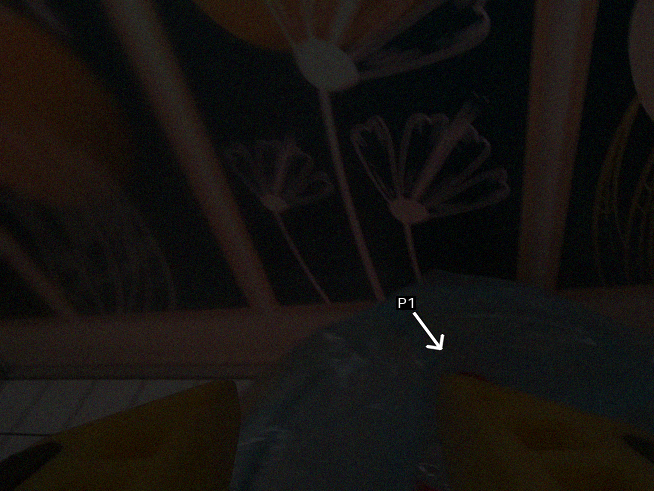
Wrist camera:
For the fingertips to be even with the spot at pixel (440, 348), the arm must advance 0.137 m.
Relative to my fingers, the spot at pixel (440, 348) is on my right.
